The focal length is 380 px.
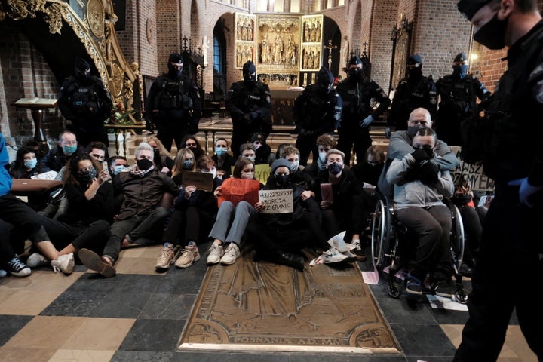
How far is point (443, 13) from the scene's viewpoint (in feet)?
31.3

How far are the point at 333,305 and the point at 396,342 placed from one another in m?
0.59

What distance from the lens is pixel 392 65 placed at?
497 inches

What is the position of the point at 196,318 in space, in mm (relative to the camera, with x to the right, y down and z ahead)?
(-561, 1028, 2816)

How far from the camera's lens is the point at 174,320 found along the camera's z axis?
110 inches

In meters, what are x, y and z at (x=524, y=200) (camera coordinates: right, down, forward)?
(0.95, 0.07, 1.42)

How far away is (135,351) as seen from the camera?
2.44m

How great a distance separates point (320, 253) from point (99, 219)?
239cm

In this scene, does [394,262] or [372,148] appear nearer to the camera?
[394,262]

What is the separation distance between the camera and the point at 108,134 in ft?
27.0

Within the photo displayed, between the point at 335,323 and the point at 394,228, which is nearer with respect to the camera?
the point at 335,323

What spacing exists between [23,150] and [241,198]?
9.71ft

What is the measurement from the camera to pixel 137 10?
10398 mm

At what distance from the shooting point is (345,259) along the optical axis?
3684 mm

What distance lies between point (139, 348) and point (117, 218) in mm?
2024

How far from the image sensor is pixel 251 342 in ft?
8.33

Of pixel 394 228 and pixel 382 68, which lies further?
pixel 382 68

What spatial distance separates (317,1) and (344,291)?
79.4 ft

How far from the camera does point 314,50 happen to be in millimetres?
21750

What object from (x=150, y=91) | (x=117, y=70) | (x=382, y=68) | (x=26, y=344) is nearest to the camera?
(x=26, y=344)

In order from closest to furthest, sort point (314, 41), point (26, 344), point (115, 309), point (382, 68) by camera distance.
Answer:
point (26, 344), point (115, 309), point (382, 68), point (314, 41)

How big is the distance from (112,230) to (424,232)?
305cm

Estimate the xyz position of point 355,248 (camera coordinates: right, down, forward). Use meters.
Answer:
(0.91, 0.73, 4.07)
